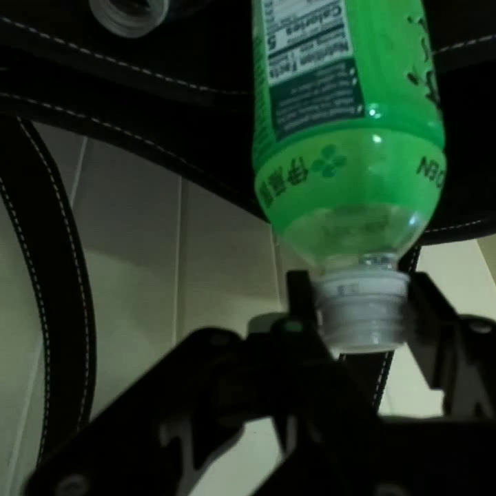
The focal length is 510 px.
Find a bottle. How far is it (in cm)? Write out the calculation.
Position in the image: (349, 136)
Opposite edges: (255, 176), (445, 176)
Size in pixels = 445 - 255 = 190 px
Actual size ~ 5.8 cm
Distance from the camera = focal length * actual size / size in pixels = 510 * 5.8 / 190 = 15.6 cm
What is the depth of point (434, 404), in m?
0.400
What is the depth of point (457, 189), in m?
0.295
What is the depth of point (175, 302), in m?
0.360
